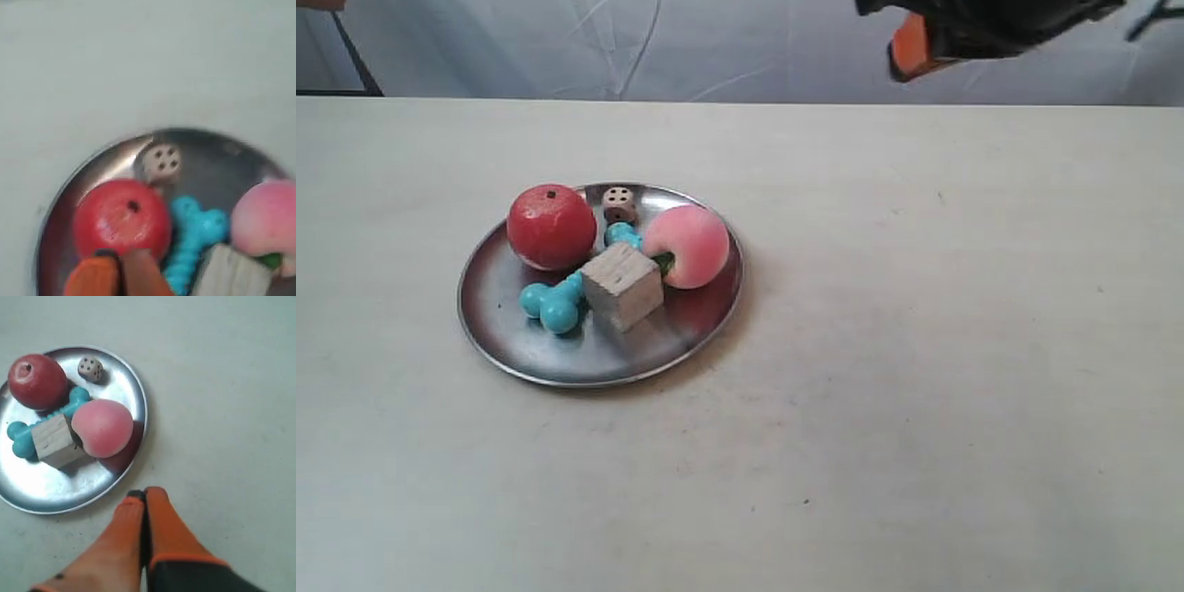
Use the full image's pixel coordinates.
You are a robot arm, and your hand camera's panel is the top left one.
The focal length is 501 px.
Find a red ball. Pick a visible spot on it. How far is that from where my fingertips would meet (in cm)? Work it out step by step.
Where the fingertips would meet: at (124, 285), depth ≈ 12.0 cm
Red ball: at (122, 219), depth ≈ 38.8 cm
Forward = object depth − fingertip depth = 38.8 − 12.0 = 26.8 cm
Right of the fingertips ≈ 0.2 cm
Down from the fingertips ≈ 2.0 cm
Total distance = √(forward² + right² + down²) = √(26.8² + 0.2² + 2.0²) = 26.9 cm
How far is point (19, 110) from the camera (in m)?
0.503
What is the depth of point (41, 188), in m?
0.469
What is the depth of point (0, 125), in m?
0.494
